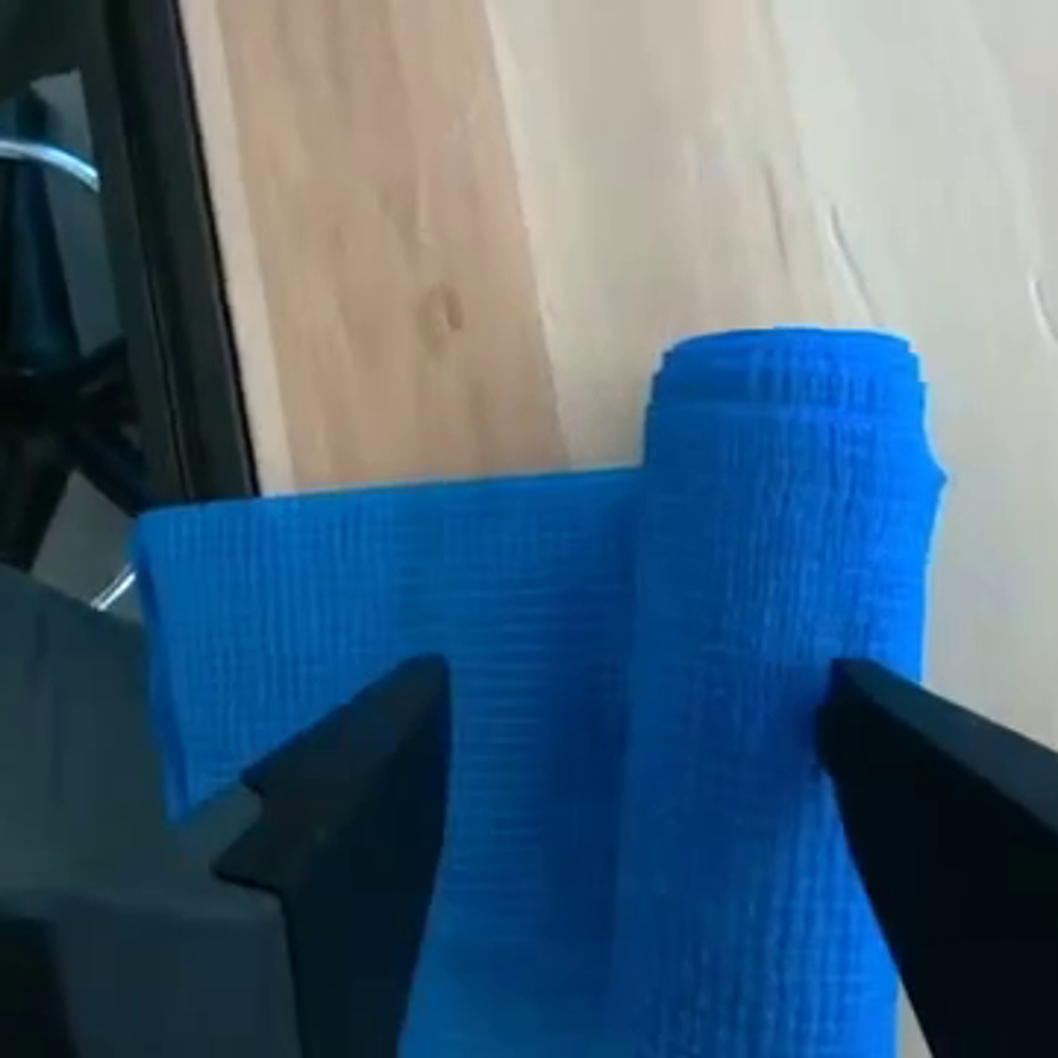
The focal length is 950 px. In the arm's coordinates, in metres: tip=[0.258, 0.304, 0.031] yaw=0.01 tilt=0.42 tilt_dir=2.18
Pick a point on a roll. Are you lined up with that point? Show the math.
Roll: pixel (780, 618)
Going straight down, the gripper lands at: (662, 673)
Offset right in the picture ≈ 0.015 m
Offset up in the picture ≈ 0.008 m
Picture right, in the arm's axes = (cos(yaw), sin(yaw)) = (cos(0.01), sin(0.01)) = (1.000, 0.010)
Picture up, in the arm's axes = (-sin(yaw), cos(yaw)) = (-0.010, 1.000)
Move = offset right × picture right + offset up × picture up = 0.015 × (1.000, 0.010) + 0.008 × (-0.010, 1.000) = (0.015, 0.008) m
Target = tip + move = (0.258, 0.304) + (0.015, 0.008) = (0.273, 0.312) m
Length of the move = √(0.015² + 0.008²) = 0.017 m
Lined up (within 0.02 m)? 0.017 < 0.02, so yes
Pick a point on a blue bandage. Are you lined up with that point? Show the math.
Blue bandage: pixel (700, 765)
Going straight down, the gripper lands at: (662, 673)
Offset right in the picture ≈ 0.006 m
Offset up in the picture ≈ -0.011 m
Picture right, in the arm's axes = (cos(yaw), sin(yaw)) = (cos(0.01), sin(0.01)) = (1.000, 0.010)
Picture up, in the arm's axes = (-sin(yaw), cos(yaw)) = (-0.010, 1.000)
Move = offset right × picture right + offset up × picture up = 0.006 × (1.000, 0.010) + (-0.011) × (-0.010, 1.000) = (0.006, -0.011) m
Target = tip + move = (0.258, 0.304) + (0.006, -0.011) = (0.264, 0.293) m
Length of the move = √(0.006² + (-0.011)²) = 0.013 m
Lined up (within 0.02 m)? 0.013 < 0.02, so yes
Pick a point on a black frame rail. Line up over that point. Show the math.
Black frame rail: pixel (174, 236)
Going straight down, the gripper lands at: (662, 673)
Offset right in the picture ≈ -0.089 m
Offset up in the picture ≈ 0.069 m
Picture right, in the arm's axes = (cos(yaw), sin(yaw)) = (cos(0.01), sin(0.01)) = (1.000, 0.010)
Picture up, in the arm's axes = (-sin(yaw), cos(yaw)) = (-0.010, 1.000)
Move = offset right × picture right + offset up × picture up = -0.089 × (1.000, 0.010) + 0.069 × (-0.010, 1.000) = (-0.090, 0.068) m
Target = tip + move = (0.258, 0.304) + (-0.090, 0.068) = (0.168, 0.372) m
Length of the move = √((-0.090)² + 0.068²) = 0.113 m
Lined up already (within 0.02 m)? 0.113 ≥ 0.02, so no
